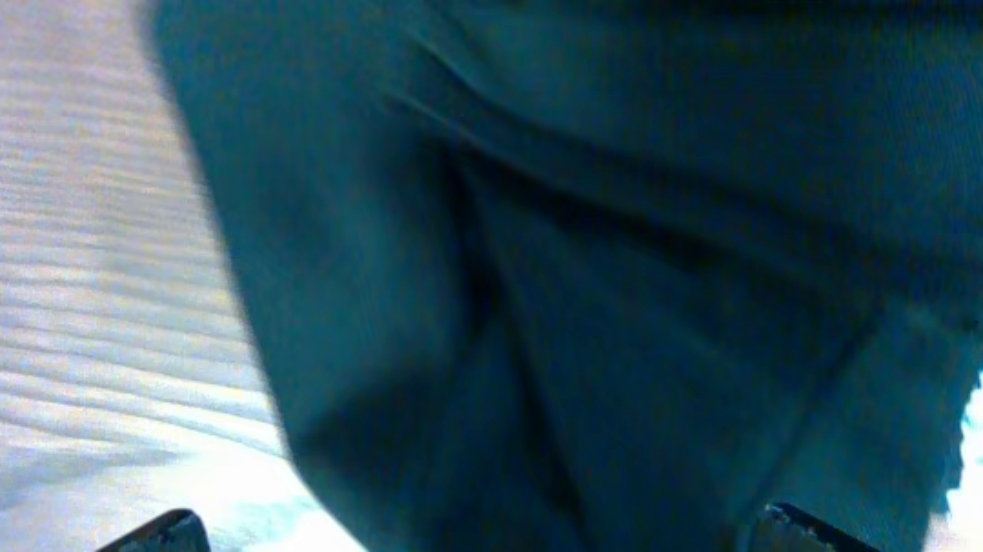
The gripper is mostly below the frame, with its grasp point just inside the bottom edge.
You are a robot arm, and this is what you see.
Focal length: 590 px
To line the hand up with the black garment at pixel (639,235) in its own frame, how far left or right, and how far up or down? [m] You'd move 0.044 metres to the right and 0.025 metres up.
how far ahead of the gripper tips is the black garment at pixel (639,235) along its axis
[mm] Approx. 84 millimetres.
